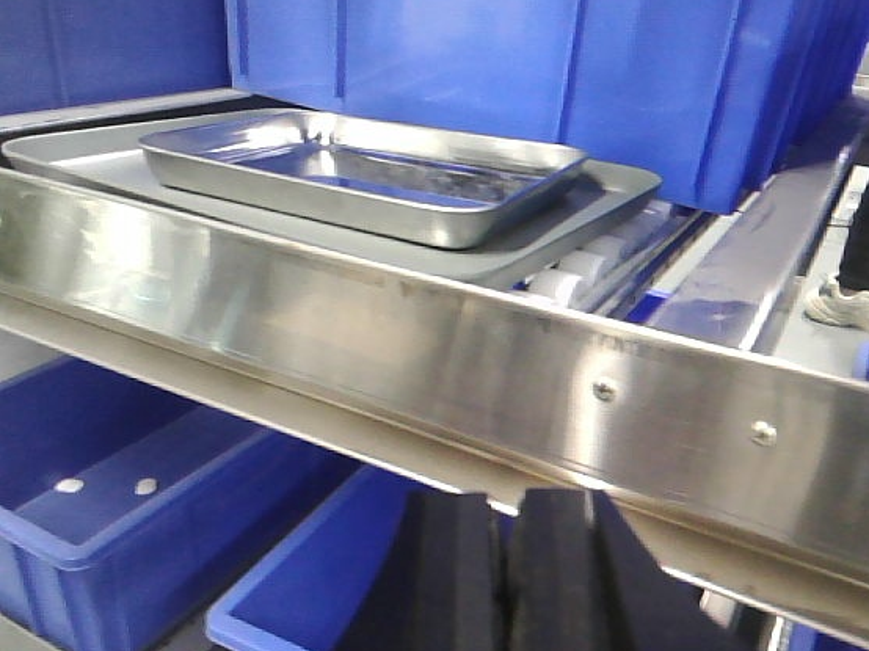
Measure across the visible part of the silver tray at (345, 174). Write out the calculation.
True span ≈ 24.6 cm
Edges: (142, 146), (546, 202)
Span in the image = sqrt((546 - 142)^2 + (202 - 146)^2) = 408 px
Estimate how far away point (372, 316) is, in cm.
33.1
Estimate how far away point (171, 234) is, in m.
0.372
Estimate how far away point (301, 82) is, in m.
0.617
